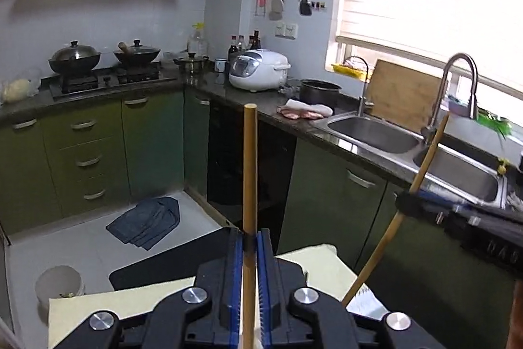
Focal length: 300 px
(1) What's the rice cooker at (256, 70)'s width?
Solution: 0.30 meters
(2) camera to the grey cloth at (144, 224) distance pls
Solution: 1.72 meters
(3) Depth reading at the rice cooker at (256, 70)?
Solution: 1.48 meters
